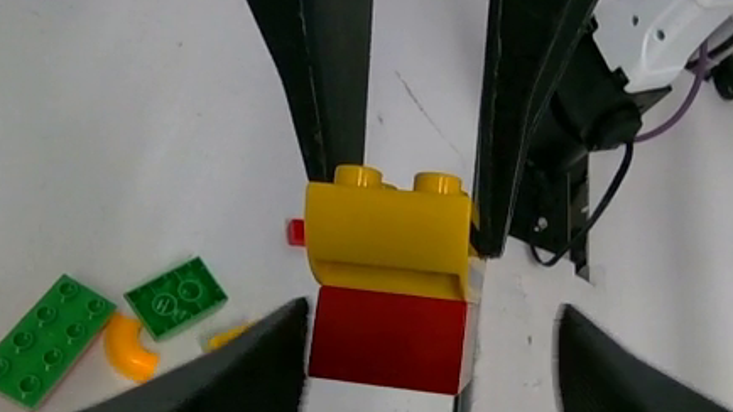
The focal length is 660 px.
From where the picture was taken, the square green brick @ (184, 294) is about 15 in away.
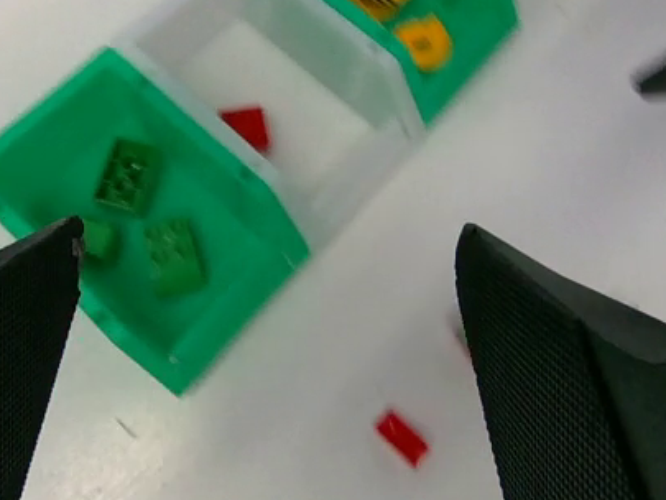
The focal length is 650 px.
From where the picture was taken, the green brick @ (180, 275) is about 16 in away.
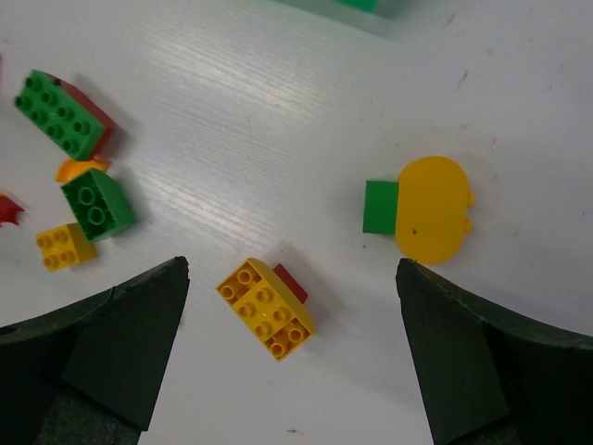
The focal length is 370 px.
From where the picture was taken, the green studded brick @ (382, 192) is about 8 in away.
